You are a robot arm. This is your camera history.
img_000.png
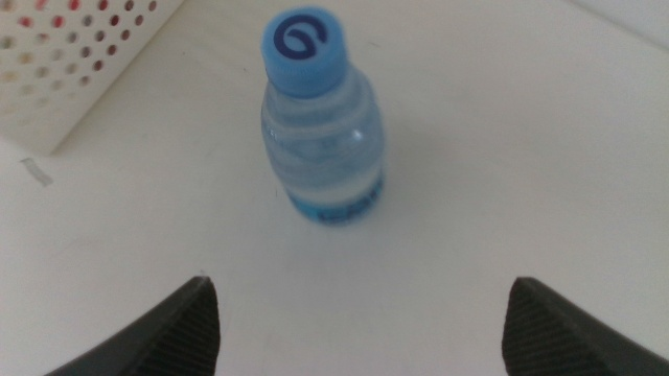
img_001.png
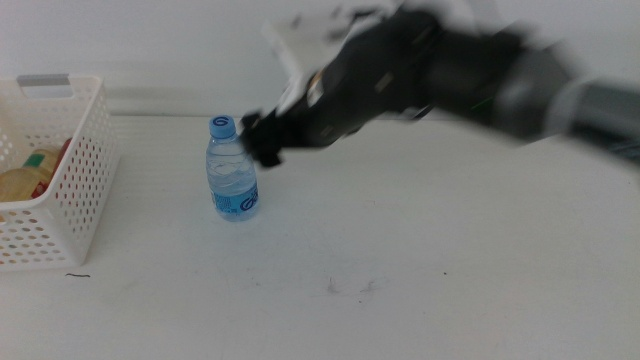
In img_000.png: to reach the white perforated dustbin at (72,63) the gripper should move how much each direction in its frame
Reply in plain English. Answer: Should be 186 mm to the left, 38 mm up and 232 mm forward.
